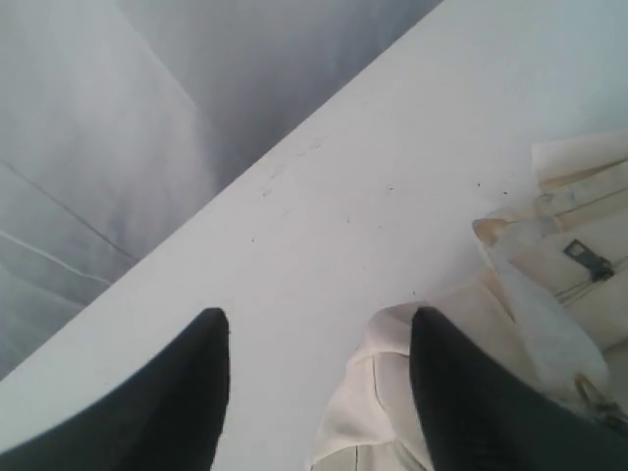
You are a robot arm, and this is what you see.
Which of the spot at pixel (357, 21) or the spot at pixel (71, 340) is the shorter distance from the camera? The spot at pixel (71, 340).
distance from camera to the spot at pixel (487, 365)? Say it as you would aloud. Nine centimetres.
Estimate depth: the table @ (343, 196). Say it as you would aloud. Forty-six centimetres.
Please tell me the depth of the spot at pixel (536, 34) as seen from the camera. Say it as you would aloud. Fifty-one centimetres.
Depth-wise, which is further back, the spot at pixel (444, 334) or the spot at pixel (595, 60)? The spot at pixel (595, 60).
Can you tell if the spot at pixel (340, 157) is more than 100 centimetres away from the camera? No.
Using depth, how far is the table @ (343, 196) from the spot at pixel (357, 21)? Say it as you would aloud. Twenty-two centimetres.
